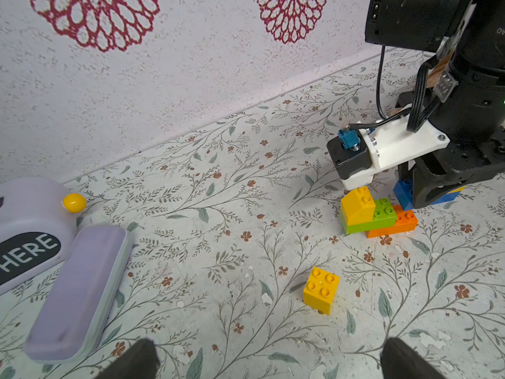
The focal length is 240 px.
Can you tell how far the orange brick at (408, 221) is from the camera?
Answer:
31.0 cm
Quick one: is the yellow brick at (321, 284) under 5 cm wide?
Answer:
yes
